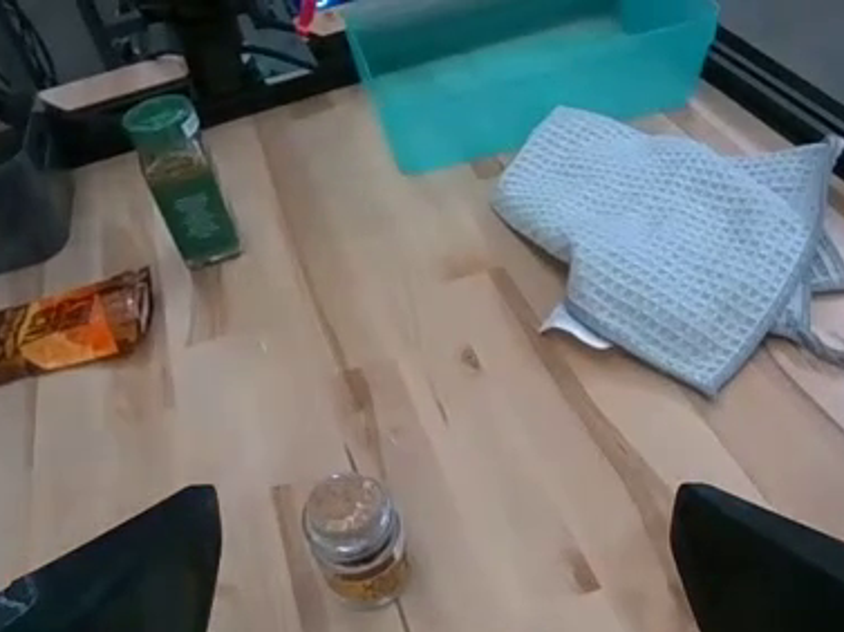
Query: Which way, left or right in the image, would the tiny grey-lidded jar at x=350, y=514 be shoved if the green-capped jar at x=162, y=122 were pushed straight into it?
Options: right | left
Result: right
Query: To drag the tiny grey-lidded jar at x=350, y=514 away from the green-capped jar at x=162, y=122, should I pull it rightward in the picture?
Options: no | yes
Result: yes
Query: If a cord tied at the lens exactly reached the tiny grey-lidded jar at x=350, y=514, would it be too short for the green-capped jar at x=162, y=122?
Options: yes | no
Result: yes
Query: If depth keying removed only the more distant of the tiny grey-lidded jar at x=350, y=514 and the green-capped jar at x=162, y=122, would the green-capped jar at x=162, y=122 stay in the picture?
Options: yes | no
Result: no
